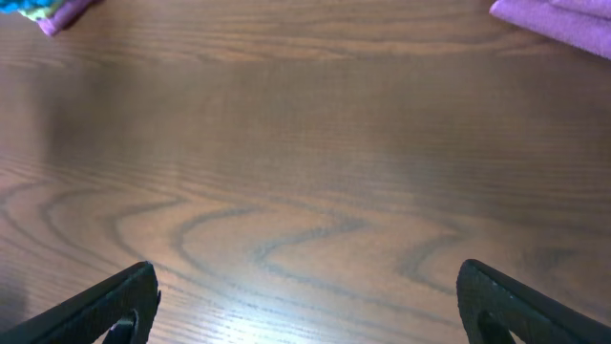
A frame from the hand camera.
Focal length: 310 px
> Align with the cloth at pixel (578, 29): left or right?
Pretty sure it's right.
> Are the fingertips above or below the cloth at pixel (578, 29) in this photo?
In the photo, the fingertips are below the cloth at pixel (578, 29).
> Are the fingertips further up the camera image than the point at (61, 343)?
Yes.
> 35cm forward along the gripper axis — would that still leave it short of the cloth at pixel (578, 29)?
no
